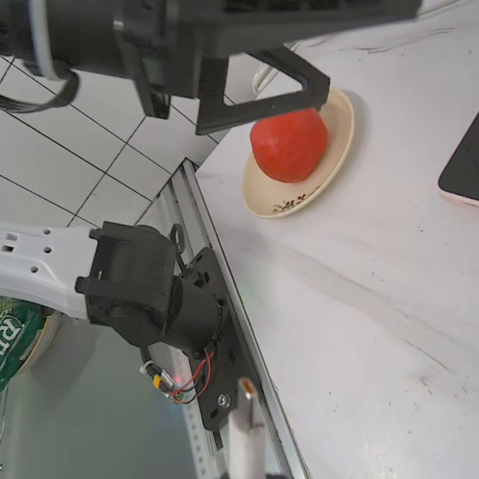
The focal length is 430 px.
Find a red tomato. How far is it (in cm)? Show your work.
Position in the image: (287, 137)
Edges: (254, 156), (327, 139)
Span in pixels = √((327 − 254)² + (156 − 139)²) = 75 px
Real span ≈ 7.5 cm
Distance = focal length × real span ÷ span in pixels = 430 × 7.5 ÷ 75 = 43.0 cm
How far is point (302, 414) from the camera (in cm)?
34.4
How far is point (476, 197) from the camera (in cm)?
30.2
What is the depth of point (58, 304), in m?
0.353
